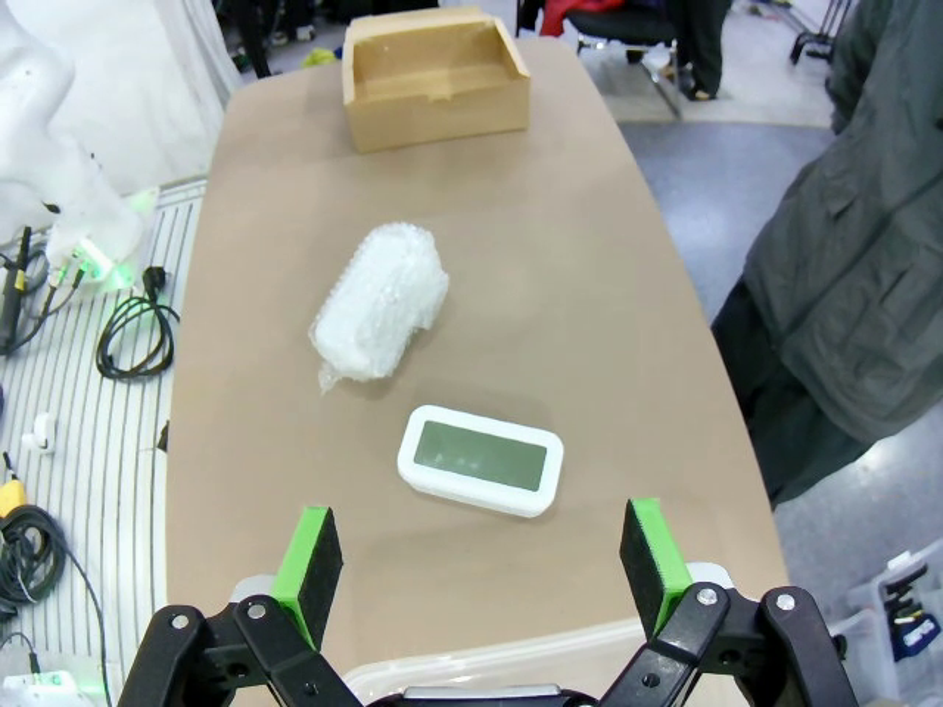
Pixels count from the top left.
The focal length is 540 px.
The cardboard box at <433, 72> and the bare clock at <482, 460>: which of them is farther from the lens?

cardboard box

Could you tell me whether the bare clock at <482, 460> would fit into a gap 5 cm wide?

no

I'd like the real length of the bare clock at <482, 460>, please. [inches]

5.3

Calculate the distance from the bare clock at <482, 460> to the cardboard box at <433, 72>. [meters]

0.640

